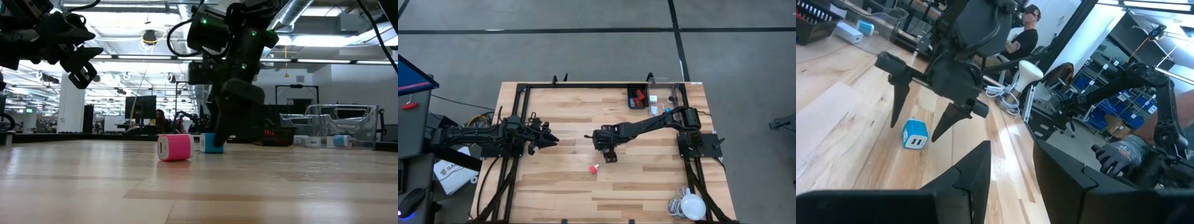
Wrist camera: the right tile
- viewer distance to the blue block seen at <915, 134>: 31 centimeters
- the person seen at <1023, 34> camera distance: 222 centimeters
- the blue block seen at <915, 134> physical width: 4 centimeters
